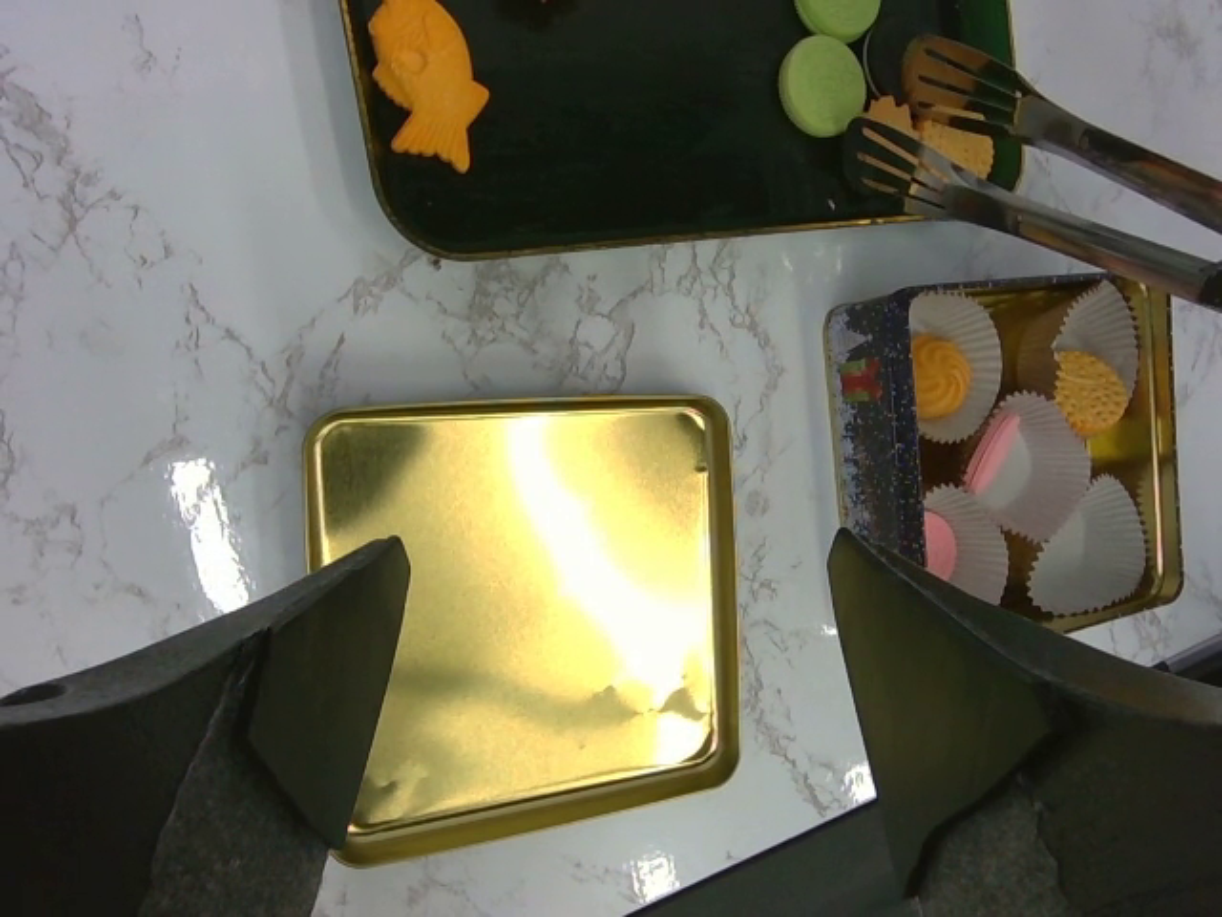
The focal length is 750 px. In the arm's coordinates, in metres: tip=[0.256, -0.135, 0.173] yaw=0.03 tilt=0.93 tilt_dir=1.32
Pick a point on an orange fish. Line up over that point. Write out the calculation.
Orange fish: pixel (422, 71)
Going straight down, the gripper lands at: (478, 511)
Gap right in the picture ≈ -0.024 m
Gap up in the picture ≈ 0.163 m
Picture right, in the arm's axes = (cos(yaw), sin(yaw)) = (cos(0.03), sin(0.03)) = (1.000, 0.030)
Picture up, in the arm's axes = (-sin(yaw), cos(yaw)) = (-0.030, 1.000)
Move = gap right × picture right + gap up × picture up = -0.024 × (1.000, 0.030) + 0.163 × (-0.030, 1.000) = (-0.029, 0.162) m
Target = tip + move = (0.256, -0.135) + (-0.029, 0.162) = (0.227, 0.027) m
Length of the move = √((-0.029)² + 0.162²) = 0.165 m
Lined up already (within 0.02 m)? 0.165 ≥ 0.02, so no
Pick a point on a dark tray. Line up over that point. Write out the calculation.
Dark tray: pixel (634, 125)
Going straight down, the gripper lands at: (478, 511)
Gap right in the picture ≈ 0.065 m
Gap up in the picture ≈ 0.163 m
Picture right, in the arm's axes = (cos(yaw), sin(yaw)) = (cos(0.03), sin(0.03)) = (1.000, 0.030)
Picture up, in the arm's axes = (-sin(yaw), cos(yaw)) = (-0.030, 1.000)
Move = gap right × picture right + gap up × picture up = 0.065 × (1.000, 0.030) + 0.163 × (-0.030, 1.000) = (0.060, 0.165) m
Target = tip + move = (0.256, -0.135) + (0.060, 0.165) = (0.316, 0.030) m
Length of the move = √(0.060² + 0.165²) = 0.176 m
Lined up already (within 0.02 m)? 0.176 ≥ 0.02, so no
